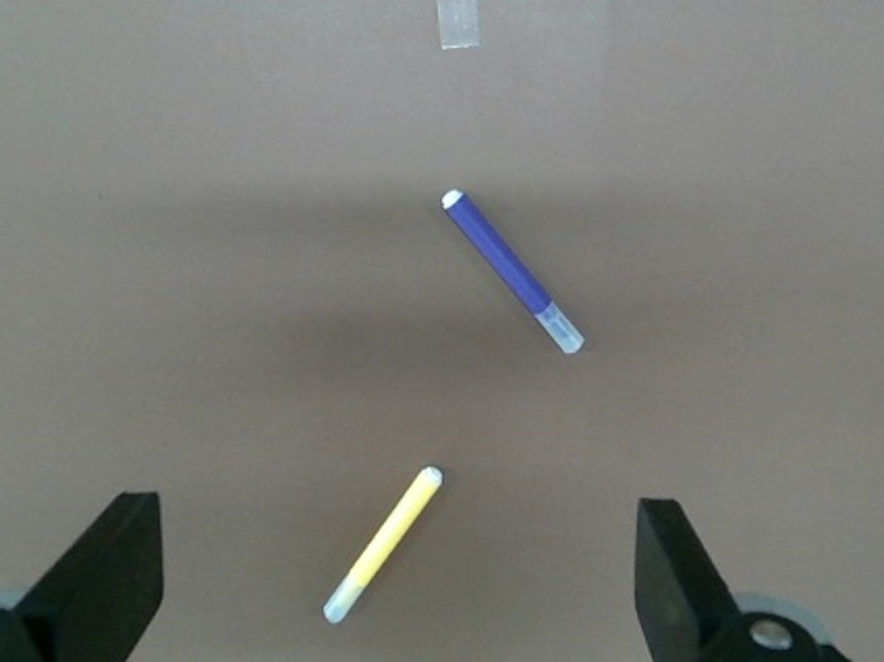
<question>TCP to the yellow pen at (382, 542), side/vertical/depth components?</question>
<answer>left by 3.8 centimetres, down by 19.8 centimetres, forward by 37.0 centimetres</answer>
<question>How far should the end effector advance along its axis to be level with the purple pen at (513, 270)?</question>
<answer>about 35.5 centimetres</answer>
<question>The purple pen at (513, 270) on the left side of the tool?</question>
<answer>no</answer>
